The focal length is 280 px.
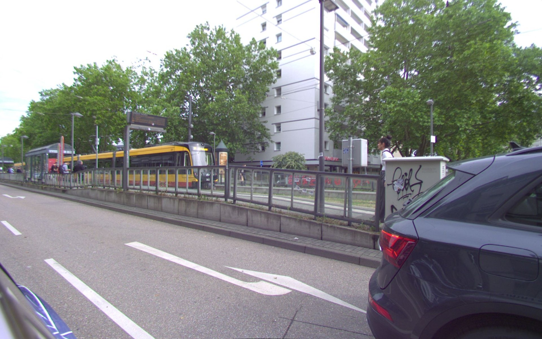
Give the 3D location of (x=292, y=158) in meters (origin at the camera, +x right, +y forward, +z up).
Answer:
(3.09, 33.91, 1.14)

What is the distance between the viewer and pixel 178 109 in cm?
3443

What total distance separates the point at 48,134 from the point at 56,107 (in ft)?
35.7

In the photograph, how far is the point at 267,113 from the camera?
45.0 m

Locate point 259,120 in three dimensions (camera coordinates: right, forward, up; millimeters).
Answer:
(-1212, 46112, 7576)

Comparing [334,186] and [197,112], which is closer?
[334,186]

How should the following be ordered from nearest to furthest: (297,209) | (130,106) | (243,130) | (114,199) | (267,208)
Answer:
(297,209)
(267,208)
(114,199)
(243,130)
(130,106)

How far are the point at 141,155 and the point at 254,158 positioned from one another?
2506cm

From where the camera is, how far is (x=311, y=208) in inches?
267

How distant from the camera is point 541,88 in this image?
29.3 m

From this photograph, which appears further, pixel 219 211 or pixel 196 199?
pixel 196 199

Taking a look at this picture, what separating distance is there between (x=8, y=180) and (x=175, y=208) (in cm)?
3572

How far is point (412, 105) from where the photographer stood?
24.5 metres

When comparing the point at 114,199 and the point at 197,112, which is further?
the point at 197,112

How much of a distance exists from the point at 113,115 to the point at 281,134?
83.0ft

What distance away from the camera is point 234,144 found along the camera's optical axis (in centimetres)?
3738

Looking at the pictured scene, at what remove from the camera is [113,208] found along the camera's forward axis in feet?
34.9

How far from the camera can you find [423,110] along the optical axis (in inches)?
1006

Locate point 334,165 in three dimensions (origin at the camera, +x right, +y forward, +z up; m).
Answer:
(9.96, 41.49, 0.35)

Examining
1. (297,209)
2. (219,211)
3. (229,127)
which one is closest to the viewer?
(297,209)

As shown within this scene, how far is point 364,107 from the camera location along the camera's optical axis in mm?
33333

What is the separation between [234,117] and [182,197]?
26694mm

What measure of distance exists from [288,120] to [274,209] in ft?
121
